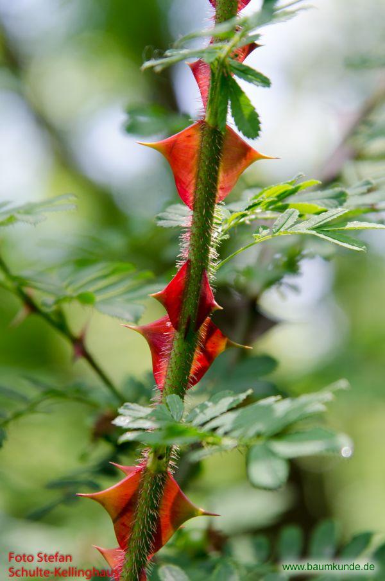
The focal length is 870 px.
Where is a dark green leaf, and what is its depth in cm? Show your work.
Location: (310, 443)
Endpoints: (269, 445), (350, 440)
Apparent span = sqrt((350 - 269)**2 + (445 - 440)**2) = 81 px
Actual span ~ 1.7 cm
Depth = focal length * actual span / apparent span = 870 * 1.7 / 81 = 18.3 cm
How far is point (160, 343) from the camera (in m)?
0.221
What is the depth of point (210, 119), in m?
0.208
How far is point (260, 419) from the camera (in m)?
0.190
